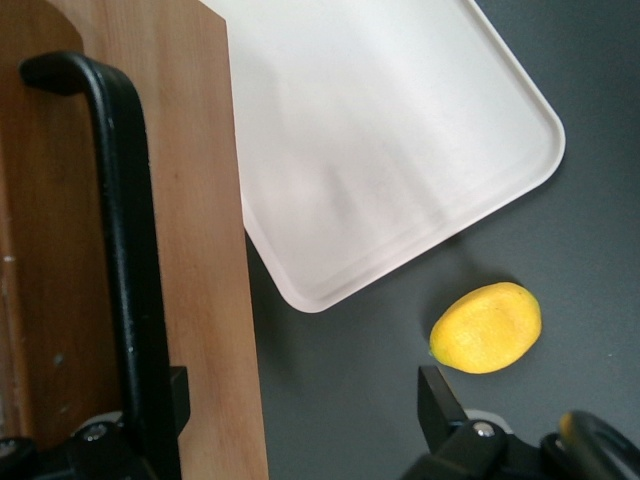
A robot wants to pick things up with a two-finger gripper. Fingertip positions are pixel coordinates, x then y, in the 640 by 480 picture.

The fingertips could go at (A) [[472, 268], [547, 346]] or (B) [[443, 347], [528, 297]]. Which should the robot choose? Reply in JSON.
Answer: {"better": "A", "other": "too_narrow"}

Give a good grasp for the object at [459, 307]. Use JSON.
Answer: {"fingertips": [[451, 285], [518, 363]]}

